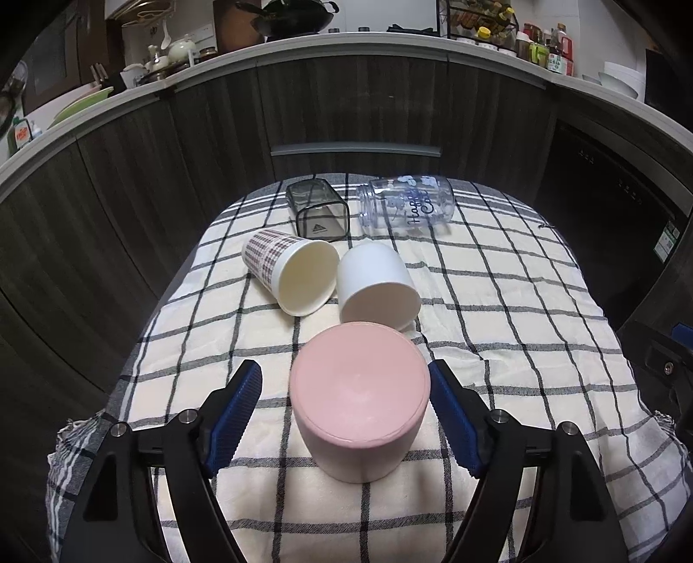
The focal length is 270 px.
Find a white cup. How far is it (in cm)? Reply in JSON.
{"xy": [376, 290], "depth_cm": 19.7}
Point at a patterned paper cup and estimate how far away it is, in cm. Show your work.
Position in the image: (297, 268)
Opposite edges: (266, 287), (322, 241)
Span in pixels = sqrt((322 - 266)**2 + (287 - 241)**2) = 72 px
Physical span ~ 6.5 cm
Distance = focal length * physical span / span in pixels = 270 * 6.5 / 72 = 24.4 cm
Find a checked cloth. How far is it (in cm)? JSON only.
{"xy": [511, 315], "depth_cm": 24.4}
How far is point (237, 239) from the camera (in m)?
0.353
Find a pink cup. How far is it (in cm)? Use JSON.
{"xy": [359, 382], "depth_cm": 9.8}
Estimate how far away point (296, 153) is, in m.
0.826
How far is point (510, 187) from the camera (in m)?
0.795
